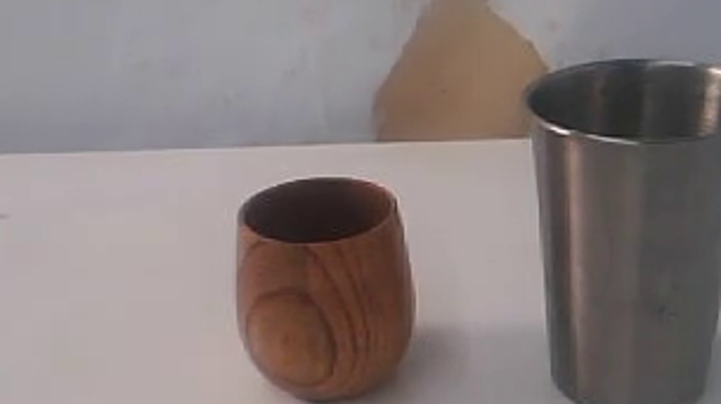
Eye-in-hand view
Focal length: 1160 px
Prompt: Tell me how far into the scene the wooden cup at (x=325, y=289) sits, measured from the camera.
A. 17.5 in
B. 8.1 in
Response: A

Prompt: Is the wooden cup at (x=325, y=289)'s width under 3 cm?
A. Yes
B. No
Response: B

